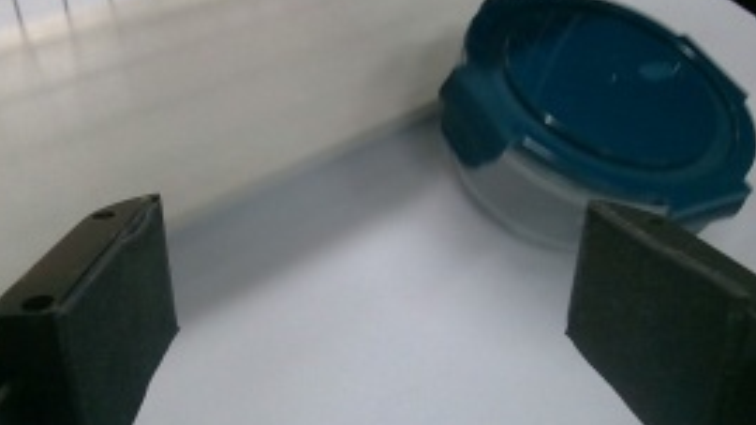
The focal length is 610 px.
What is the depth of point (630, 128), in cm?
27.3
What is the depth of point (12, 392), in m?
0.07
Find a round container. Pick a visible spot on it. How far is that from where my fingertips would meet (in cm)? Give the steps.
Where the fingertips would meet: pixel (387, 288), depth ≈ 11.2 cm
Round container: pixel (591, 91), depth ≈ 28.4 cm
Forward = object depth − fingertip depth = 28.4 − 11.2 = 17.2 cm
Right of the fingertips ≈ 11.2 cm
Down from the fingertips ≈ -8.2 cm
Straight-line distance = √(forward² + right² + down²) = √(17.2² + 11.2² + (-8.2)²) = 22.1 cm
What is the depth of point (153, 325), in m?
0.10
